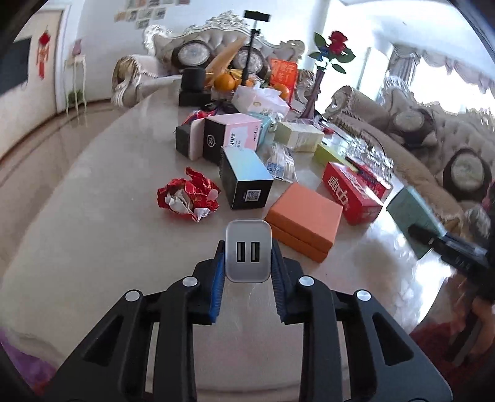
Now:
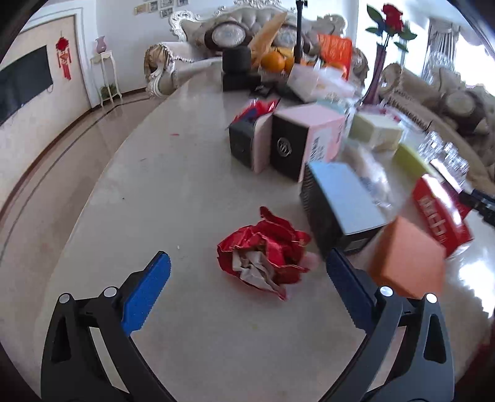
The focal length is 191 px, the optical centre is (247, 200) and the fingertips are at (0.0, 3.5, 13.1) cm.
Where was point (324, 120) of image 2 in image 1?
[242, 121]
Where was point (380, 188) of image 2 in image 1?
[286, 170]
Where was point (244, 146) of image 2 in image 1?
[184, 141]
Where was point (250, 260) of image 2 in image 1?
[175, 194]
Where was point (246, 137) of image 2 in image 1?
[185, 134]
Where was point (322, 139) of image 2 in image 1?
[238, 135]
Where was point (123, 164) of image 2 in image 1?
[93, 153]
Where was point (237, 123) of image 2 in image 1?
[181, 126]
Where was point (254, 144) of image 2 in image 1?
[190, 138]
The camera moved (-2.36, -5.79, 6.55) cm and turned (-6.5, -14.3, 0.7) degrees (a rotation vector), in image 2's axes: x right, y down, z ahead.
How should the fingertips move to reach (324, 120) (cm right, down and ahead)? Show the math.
In image 1: (242, 121)
Lens distortion: too large to triangulate
Estimated depth: about 15.8 cm
Right of the camera: about 7.3 cm
Down from the camera: about -7.6 cm
From the fingertips = (right, down, depth) - fingertips = (7.3, -7.6, 15.8) - (0.0, 3.5, 13.1) = (7.3, -11.1, 2.7) cm
Between the fingers? no
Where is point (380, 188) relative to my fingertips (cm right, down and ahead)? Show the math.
In image 1: (286, 170)
Lens distortion: large, but it has little effect on this depth
Without the rotation = (286, 170) rotated by (6.5, 14.3, -0.7) degrees = (341, 143)
Shift in y = 143 - 188 = -45 px
Pixels from centre = 143 - 200 = -57 px
Depth = (focal length * move down - pixels from centre * move ahead) / shift = (191 * (-5.79) - (-57) * 6.55) / (-45) = (-1105.89 - (-373.35)) / (-45) = -732.54 / (-45) = 16.3 cm
Right of the camera: about 13.9 cm
Down from the camera: about -1.3 cm
From the fingertips = (right, down, depth) - fingertips = (13.9, -1.3, 16.3) - (0.0, 3.5, 13.1) = (13.9, -4.8, 3.2) cm
Between the fingers? no
